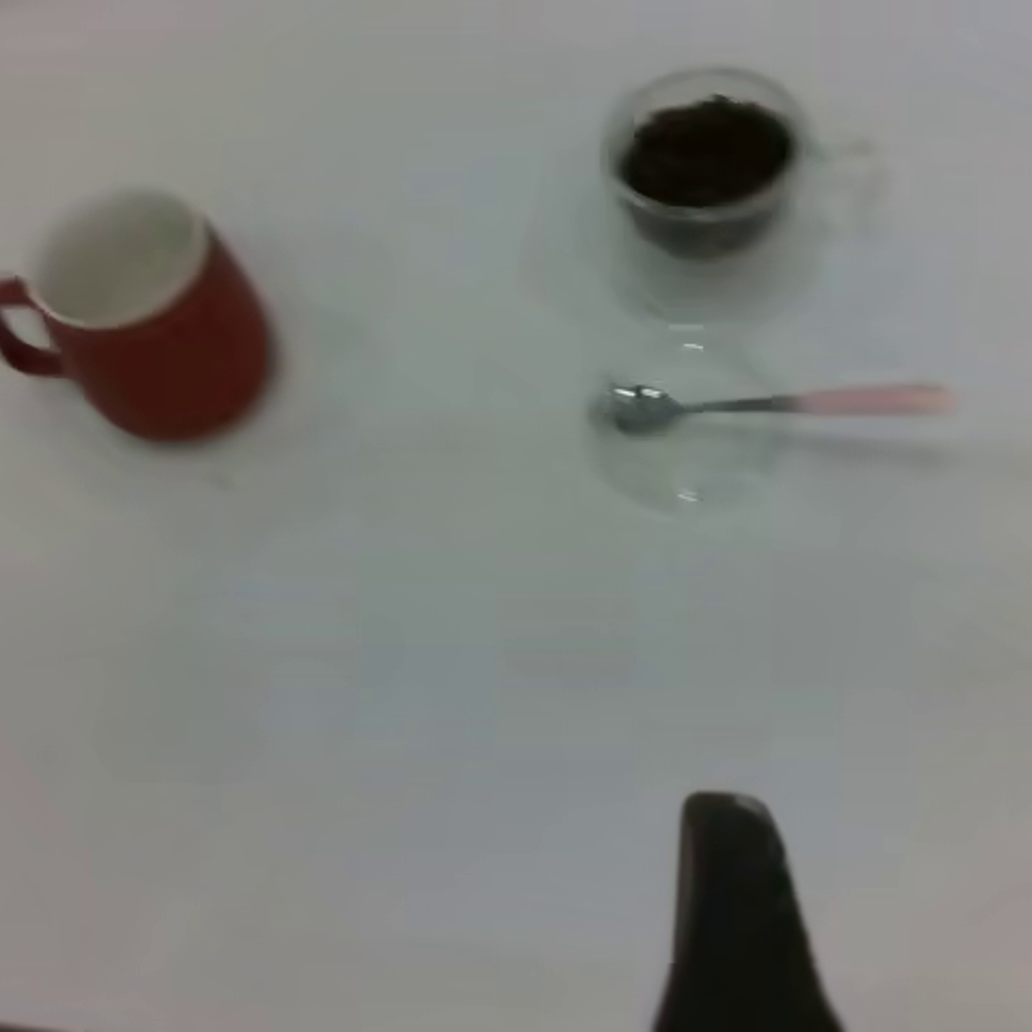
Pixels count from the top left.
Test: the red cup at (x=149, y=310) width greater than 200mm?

no

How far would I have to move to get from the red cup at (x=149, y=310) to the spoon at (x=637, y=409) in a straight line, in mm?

207mm

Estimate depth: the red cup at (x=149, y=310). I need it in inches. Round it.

21in

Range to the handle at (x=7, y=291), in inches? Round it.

23in

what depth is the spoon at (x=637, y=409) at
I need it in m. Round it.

0.56m

